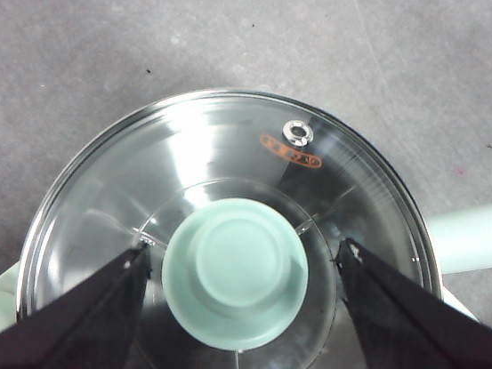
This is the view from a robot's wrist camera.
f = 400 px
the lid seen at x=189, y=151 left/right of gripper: Left
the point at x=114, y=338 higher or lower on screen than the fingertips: Lower
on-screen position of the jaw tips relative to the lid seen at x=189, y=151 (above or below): Below
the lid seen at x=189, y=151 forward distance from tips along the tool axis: 60 millimetres
